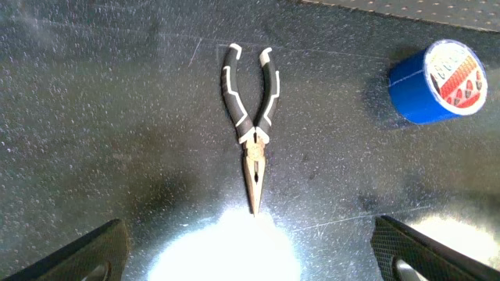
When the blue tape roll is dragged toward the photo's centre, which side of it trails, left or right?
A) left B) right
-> B
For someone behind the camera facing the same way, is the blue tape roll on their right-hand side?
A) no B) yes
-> B
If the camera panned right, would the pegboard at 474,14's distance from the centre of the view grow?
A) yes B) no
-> B
